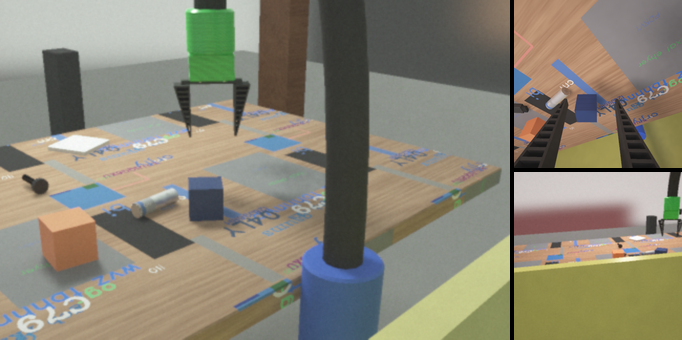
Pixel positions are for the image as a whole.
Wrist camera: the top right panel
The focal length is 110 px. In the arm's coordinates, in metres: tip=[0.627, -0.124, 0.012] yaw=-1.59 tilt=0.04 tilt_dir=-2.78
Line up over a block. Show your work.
Block: pixel (531, 129)
Where the gripper would land: (592, 67)
Gap right in the picture ≈ -0.168 m
Gap up in the picture ≈ -0.171 m
Picture right, in the arm's axes = (cos(yaw), sin(yaw)) = (cos(-1.59), sin(-1.59)) = (-0.019, -1.000)
Picture up, in the arm's axes = (-sin(yaw), cos(yaw)) = (1.000, -0.019)
Move = gap right × picture right + gap up × picture up = -0.168 × (-0.019, -1.000) + (-0.171) × (1.000, -0.019) = (-0.168, 0.171) m
Target = tip + move = (0.627, -0.124) + (-0.168, 0.171) = (0.459, 0.047) m
Distance to move = √((-0.168)² + 0.171²) = 0.240 m
Lined up before moving (within 0.02 m)? 0.240 ≥ 0.02, so no
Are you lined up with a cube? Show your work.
Cube: pixel (586, 108)
Where the gripper would land: (592, 67)
Gap right in the picture ≈ -0.015 m
Gap up in the picture ≈ -0.073 m
Picture right, in the arm's axes = (cos(yaw), sin(yaw)) = (cos(-1.59), sin(-1.59)) = (-0.019, -1.000)
Picture up, in the arm's axes = (-sin(yaw), cos(yaw)) = (1.000, -0.019)
Move = gap right × picture right + gap up × picture up = -0.015 × (-0.019, -1.000) + (-0.073) × (1.000, -0.019) = (-0.073, 0.016) m
Target = tip + move = (0.627, -0.124) + (-0.073, 0.016) = (0.554, -0.108) m
Distance to move = √((-0.073)² + 0.016²) = 0.075 m
Lined up (within 0.02 m)? 0.075 ≥ 0.02, so no
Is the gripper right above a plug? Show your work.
Plug: pixel (518, 108)
Where the gripper would land: (592, 67)
Gap right in the picture ≈ -0.189 m
Gap up in the picture ≈ -0.111 m
Picture right, in the arm's axes = (cos(yaw), sin(yaw)) = (cos(-1.59), sin(-1.59)) = (-0.019, -1.000)
Picture up, in the arm's axes = (-sin(yaw), cos(yaw)) = (1.000, -0.019)
Move = gap right × picture right + gap up × picture up = -0.189 × (-0.019, -1.000) + (-0.111) × (1.000, -0.019) = (-0.107, 0.191) m
Target = tip + move = (0.627, -0.124) + (-0.107, 0.191) = (0.520, 0.067) m
Distance to move = √((-0.107)² + 0.191²) = 0.219 m
Lined up (within 0.02 m)? 0.219 ≥ 0.02, so no
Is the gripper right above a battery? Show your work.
Battery: pixel (557, 98)
Where the gripper would land: (592, 67)
Gap right in the picture ≈ -0.076 m
Gap up in the picture ≈ -0.064 m
Picture right, in the arm's axes = (cos(yaw), sin(yaw)) = (cos(-1.59), sin(-1.59)) = (-0.019, -1.000)
Picture up, in the arm's axes = (-sin(yaw), cos(yaw)) = (1.000, -0.019)
Move = gap right × picture right + gap up × picture up = -0.076 × (-0.019, -1.000) + (-0.064) × (1.000, -0.019) = (-0.063, 0.077) m
Target = tip + move = (0.627, -0.124) + (-0.063, 0.077) = (0.564, -0.047) m
Distance to move = √((-0.063)² + 0.077²) = 0.099 m
Lined up (within 0.02 m)? 0.099 ≥ 0.02, so no
